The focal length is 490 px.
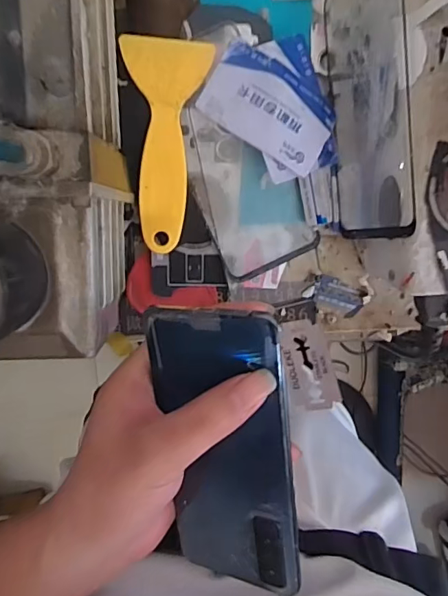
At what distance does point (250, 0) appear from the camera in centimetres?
32.2

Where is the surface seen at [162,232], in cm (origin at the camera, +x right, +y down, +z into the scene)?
(-4.2, -4.5, 33.2)

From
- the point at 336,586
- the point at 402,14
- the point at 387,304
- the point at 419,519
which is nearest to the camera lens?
the point at 402,14

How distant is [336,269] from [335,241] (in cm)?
2.1

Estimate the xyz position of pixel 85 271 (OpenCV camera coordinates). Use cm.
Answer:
(-6.7, -1.3, 23.4)

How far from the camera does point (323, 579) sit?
0.298 m

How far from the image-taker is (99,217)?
245mm

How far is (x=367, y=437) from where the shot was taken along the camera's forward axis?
4.612 ft

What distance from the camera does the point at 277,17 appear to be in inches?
12.59

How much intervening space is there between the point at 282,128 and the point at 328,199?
0.196ft

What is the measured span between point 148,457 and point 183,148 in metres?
0.200

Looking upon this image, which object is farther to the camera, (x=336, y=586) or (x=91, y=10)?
(x=336, y=586)

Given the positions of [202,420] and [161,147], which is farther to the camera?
[161,147]

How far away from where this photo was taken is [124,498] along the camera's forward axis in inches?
8.64

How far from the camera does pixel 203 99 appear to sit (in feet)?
1.026

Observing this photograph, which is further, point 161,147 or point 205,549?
point 161,147

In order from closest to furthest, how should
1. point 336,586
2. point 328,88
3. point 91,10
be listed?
point 91,10 → point 336,586 → point 328,88

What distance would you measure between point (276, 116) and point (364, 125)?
0.206 ft

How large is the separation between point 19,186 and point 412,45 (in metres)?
0.221

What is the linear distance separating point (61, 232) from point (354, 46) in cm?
23.7

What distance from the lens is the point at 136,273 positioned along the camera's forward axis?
362mm

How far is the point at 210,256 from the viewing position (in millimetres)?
357

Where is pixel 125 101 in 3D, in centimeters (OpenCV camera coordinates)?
(-6.2, -12.3, 30.5)
